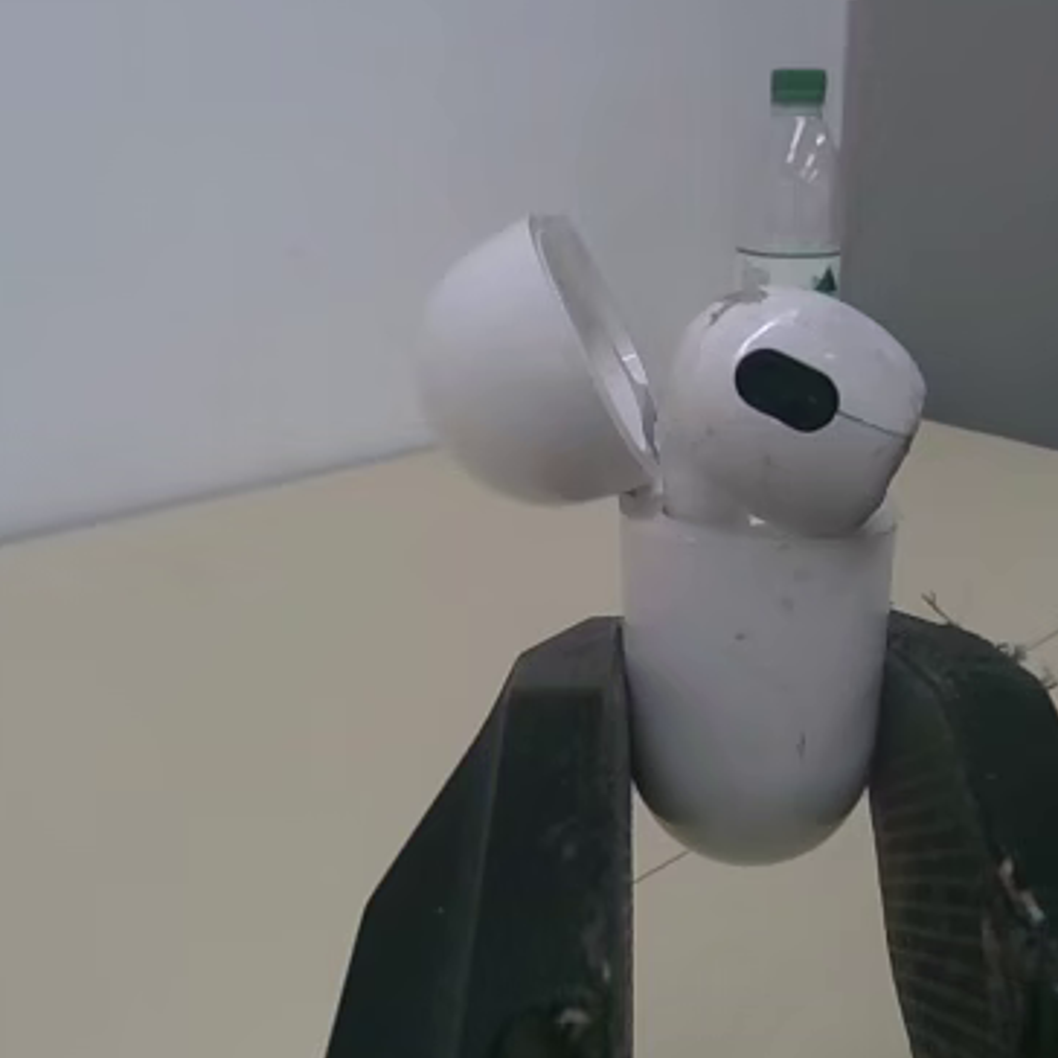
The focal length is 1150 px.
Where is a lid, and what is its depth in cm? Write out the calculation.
Location: (521, 361)
Opposite edges: (471, 254), (585, 502)
Size in pixels = sqrt((585 - 471)^2 + (502 - 254)^2) = 273 px
Real size: about 1.9 cm
Depth = focal length * real size / size in pixels = 1150 * 1.9 / 273 = 8.0 cm
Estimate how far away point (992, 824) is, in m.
0.067
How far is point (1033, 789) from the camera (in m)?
0.069
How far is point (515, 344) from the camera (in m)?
0.077
